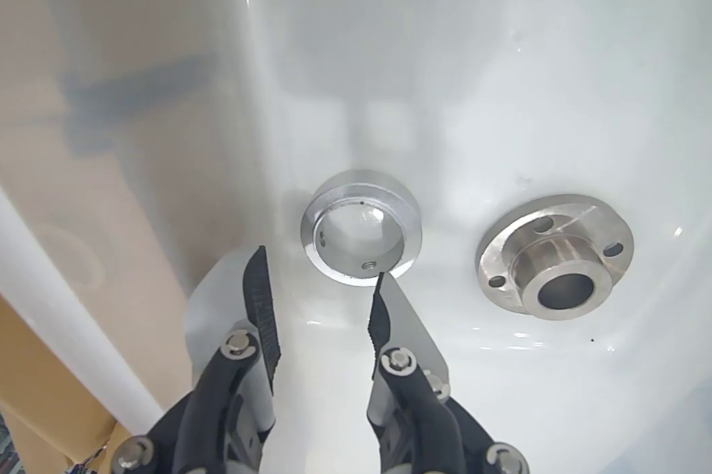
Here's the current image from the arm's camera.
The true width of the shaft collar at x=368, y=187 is 4.9 centimeters.
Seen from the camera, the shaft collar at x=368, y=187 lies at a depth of 12.4 centimeters.
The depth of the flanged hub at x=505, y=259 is 12.9 centimeters.
